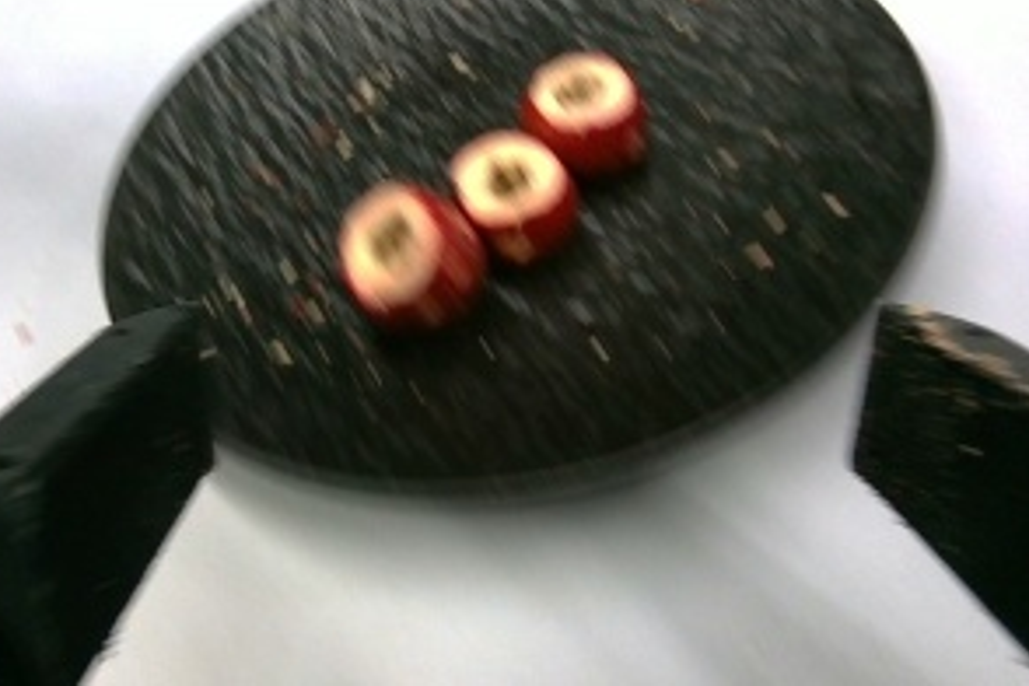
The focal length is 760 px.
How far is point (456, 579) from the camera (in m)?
0.150
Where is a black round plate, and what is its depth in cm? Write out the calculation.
Pixel: (729, 257)
Endpoints: (206, 305), (916, 56)
Apparent span = √((916 - 206)² + (305 - 56)²) = 752 px
Actual span ≈ 17.9 cm
Distance from the camera = focal length · actual span / apparent span = 760 · 17.9 / 752 = 18.1 cm
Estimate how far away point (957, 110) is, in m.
0.196
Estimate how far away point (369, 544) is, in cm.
15.8
